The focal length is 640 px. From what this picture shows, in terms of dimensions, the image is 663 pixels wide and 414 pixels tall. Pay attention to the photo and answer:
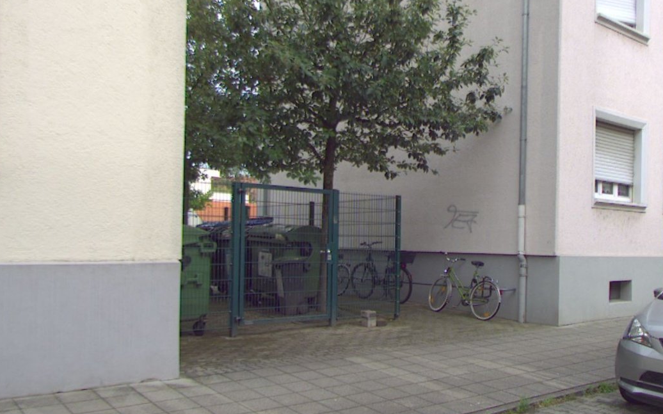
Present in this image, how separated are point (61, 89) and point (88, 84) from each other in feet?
0.76

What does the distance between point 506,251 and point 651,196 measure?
11.3ft

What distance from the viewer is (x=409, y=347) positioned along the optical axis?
7679 millimetres

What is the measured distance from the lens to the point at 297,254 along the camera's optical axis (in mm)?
10914

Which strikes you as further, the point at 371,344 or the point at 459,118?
the point at 459,118

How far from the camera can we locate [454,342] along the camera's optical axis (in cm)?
808

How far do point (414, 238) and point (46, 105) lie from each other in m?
8.34

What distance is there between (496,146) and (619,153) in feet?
8.18

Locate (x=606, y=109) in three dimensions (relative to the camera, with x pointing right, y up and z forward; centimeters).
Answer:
(480, 164, 1088)

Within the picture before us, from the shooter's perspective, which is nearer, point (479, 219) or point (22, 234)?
point (22, 234)

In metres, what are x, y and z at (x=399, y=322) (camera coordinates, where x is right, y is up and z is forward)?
(1.07, -1.73, 9.69)

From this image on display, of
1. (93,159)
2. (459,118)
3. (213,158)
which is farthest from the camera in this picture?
(213,158)

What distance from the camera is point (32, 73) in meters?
5.41

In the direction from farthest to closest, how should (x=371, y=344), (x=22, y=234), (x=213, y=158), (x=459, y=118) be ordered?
1. (x=213, y=158)
2. (x=459, y=118)
3. (x=371, y=344)
4. (x=22, y=234)

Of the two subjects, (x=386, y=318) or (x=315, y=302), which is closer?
(x=386, y=318)

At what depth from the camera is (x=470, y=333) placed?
8.78m

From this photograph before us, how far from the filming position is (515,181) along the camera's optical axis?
10.7m

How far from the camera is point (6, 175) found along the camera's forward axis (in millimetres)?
5263

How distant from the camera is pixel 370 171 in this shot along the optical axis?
13.8 meters

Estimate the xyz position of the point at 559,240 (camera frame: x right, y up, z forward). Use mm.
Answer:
(3712, -514, 10047)

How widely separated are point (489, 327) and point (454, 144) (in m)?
3.36

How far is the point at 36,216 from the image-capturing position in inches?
211

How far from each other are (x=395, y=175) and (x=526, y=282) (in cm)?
377
